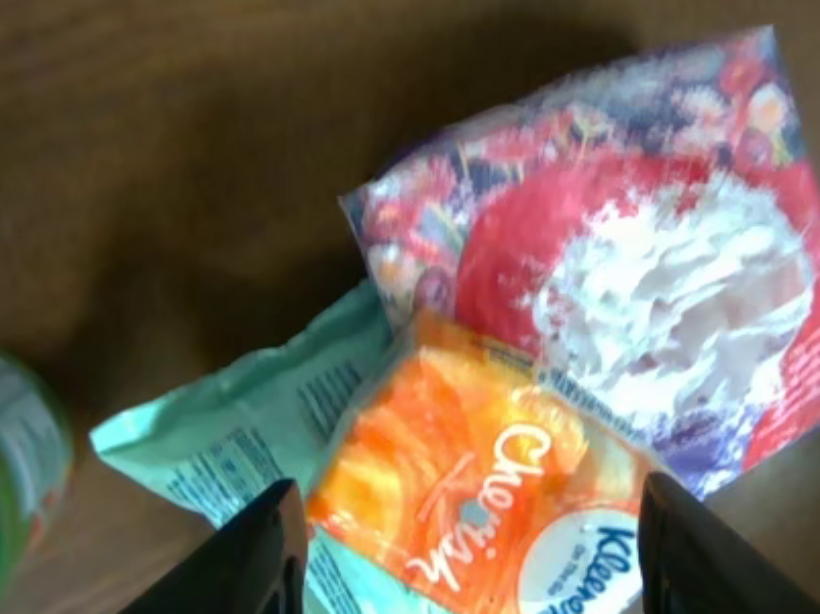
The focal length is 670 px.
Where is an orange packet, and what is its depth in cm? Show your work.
Position in the image: (478, 492)
Opposite edges: (433, 599), (562, 398)
Span in pixels = √((562 - 433)² + (599 - 398)²) = 239 px
Real span ≈ 5.4 cm
Depth = focal length × real span / span in pixels = 670 × 5.4 / 239 = 15.1 cm
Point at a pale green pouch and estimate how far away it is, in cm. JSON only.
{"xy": [233, 433], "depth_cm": 16.8}
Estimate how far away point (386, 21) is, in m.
0.21
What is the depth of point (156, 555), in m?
0.19
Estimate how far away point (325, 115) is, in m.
0.20
